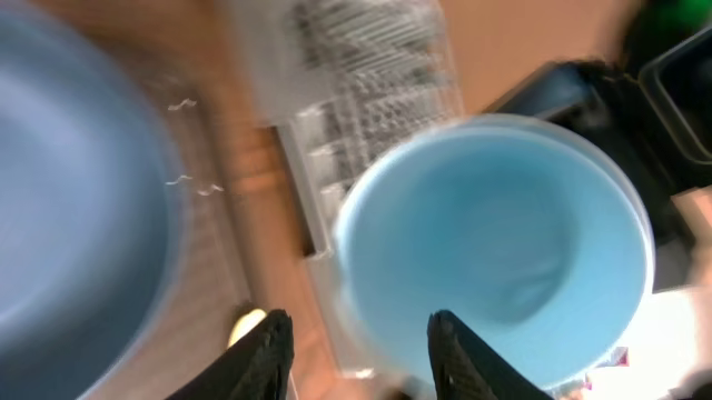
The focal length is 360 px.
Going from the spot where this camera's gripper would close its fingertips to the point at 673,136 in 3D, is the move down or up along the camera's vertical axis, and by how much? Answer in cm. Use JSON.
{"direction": "up", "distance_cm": 5.9}

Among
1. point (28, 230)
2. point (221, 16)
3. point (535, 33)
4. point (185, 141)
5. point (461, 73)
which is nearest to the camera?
point (28, 230)

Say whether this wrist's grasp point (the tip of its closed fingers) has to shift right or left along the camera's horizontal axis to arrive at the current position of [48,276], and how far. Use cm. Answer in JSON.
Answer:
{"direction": "left", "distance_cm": 17.5}

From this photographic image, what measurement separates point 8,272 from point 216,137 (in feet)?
0.575

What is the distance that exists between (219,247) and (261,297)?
0.067m

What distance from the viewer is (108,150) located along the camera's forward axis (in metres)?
0.221

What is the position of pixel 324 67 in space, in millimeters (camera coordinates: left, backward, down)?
(32, -331, -123)

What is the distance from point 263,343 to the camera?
72mm

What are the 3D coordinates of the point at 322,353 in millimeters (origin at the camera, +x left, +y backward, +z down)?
(43, -415, 176)

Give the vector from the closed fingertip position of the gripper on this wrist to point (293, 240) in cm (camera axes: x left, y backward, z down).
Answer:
(7.1, -30.2, 1.0)

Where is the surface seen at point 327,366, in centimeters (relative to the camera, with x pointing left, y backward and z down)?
(3.7, -42.0, 19.2)

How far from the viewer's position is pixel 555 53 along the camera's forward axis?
2.413 ft

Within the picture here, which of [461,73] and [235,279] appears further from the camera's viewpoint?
[461,73]

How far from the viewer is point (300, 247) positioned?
407mm

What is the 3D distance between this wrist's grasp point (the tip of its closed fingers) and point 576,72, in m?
0.142

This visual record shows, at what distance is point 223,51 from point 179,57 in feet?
0.172

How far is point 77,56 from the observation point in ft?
0.637

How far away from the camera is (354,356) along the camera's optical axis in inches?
16.69

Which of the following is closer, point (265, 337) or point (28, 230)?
point (265, 337)

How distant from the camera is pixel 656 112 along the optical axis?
0.140 meters

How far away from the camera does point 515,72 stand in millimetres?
776

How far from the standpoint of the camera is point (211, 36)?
1.099 ft

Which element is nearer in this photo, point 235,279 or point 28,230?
point 28,230

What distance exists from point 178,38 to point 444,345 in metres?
0.328

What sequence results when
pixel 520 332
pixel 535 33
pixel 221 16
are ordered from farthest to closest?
1. pixel 535 33
2. pixel 221 16
3. pixel 520 332

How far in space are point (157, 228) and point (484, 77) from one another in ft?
2.520

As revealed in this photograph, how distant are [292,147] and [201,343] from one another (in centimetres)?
20.1
